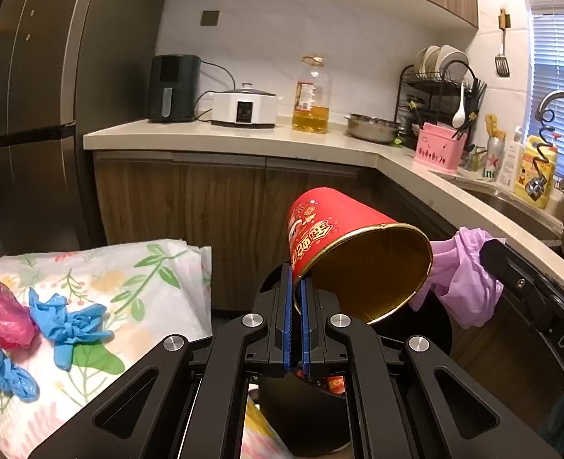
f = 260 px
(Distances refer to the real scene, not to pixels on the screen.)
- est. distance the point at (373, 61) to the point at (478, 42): 59.6 cm.
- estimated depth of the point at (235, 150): 68.9 cm.
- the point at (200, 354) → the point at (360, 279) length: 11.2 cm.
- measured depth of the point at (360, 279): 15.4 cm.
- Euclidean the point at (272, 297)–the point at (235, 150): 65.5 cm.
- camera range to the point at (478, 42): 66.6 cm.
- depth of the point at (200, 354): 7.4 cm.
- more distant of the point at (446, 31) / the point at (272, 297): The point at (446, 31).
